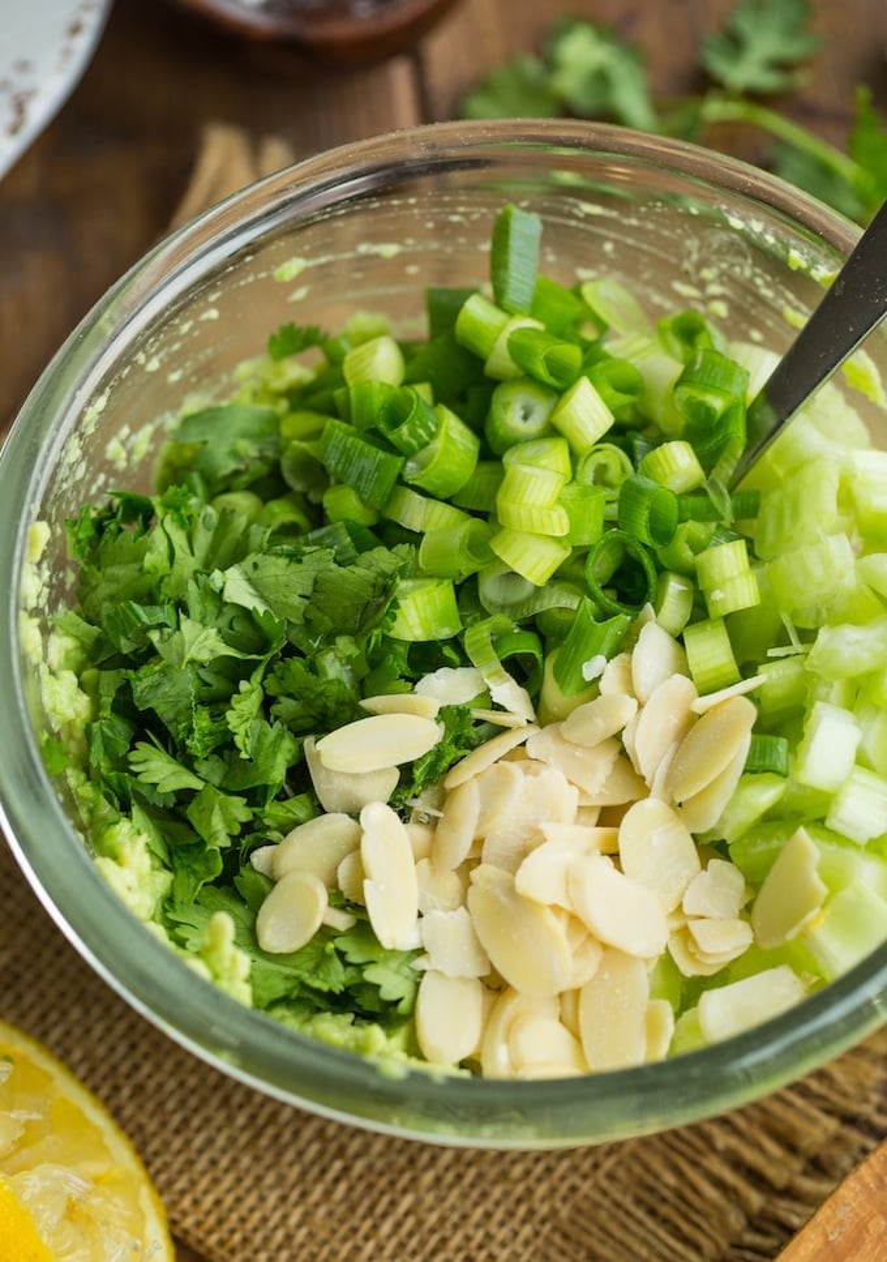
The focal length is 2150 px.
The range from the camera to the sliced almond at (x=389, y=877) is 29.7 cm.
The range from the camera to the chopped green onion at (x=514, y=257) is 33.4 cm.
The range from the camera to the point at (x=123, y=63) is 45.0 cm.
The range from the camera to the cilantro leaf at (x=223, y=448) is 33.8 cm.
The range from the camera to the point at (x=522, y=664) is 32.0 cm.
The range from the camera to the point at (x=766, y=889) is 29.8 cm.
